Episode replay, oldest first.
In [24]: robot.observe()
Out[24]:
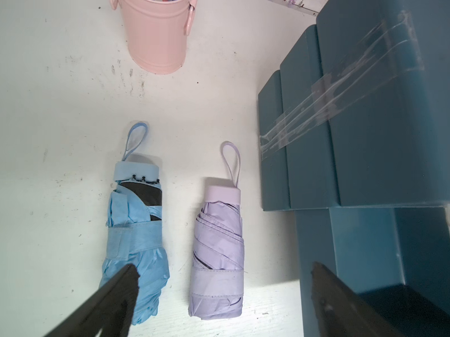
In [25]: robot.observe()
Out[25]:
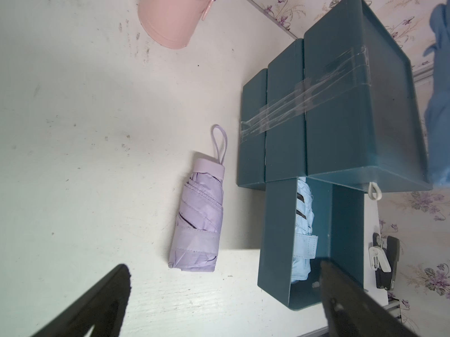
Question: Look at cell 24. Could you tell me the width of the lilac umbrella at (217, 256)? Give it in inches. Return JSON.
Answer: {"answer_in": 2.7}

